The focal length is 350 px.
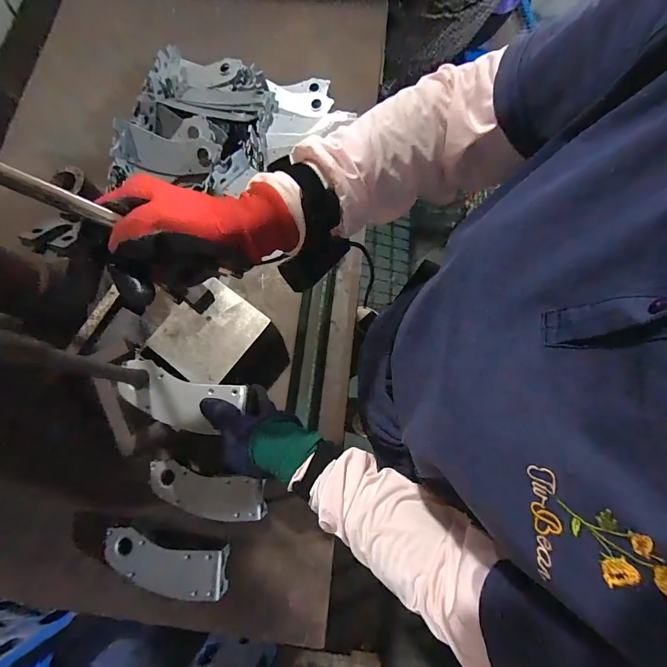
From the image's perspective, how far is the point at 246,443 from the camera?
1.253 feet

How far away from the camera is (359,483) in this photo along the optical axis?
35.7 cm

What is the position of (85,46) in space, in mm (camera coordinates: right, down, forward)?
(-599, -694, 838)

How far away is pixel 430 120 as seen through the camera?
28.0 cm

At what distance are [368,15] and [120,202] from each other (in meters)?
0.964

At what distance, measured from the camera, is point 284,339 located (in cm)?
52.8

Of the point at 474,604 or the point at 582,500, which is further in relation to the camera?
the point at 474,604

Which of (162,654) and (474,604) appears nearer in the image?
(474,604)

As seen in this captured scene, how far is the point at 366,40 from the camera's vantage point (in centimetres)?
90.9

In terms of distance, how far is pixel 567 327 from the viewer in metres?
0.181

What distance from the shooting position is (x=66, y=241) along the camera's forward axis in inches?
24.21

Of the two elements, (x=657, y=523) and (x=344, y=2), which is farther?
(x=344, y=2)

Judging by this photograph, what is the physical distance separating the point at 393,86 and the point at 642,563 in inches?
48.30

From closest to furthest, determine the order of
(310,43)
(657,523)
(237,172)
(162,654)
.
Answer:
(657,523), (237,172), (162,654), (310,43)

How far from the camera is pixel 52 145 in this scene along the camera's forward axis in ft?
2.299

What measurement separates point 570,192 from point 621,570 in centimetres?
19.0

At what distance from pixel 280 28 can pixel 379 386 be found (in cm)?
93.8

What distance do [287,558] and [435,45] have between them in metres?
1.239

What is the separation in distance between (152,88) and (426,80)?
0.619m

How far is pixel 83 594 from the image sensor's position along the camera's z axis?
19.58 inches

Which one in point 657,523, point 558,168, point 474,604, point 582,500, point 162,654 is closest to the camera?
point 657,523

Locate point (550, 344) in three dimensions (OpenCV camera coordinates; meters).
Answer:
(0.117, 0.006, 0.188)

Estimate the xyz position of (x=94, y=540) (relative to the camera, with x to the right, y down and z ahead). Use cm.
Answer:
(-36.6, 31.7, 53.1)
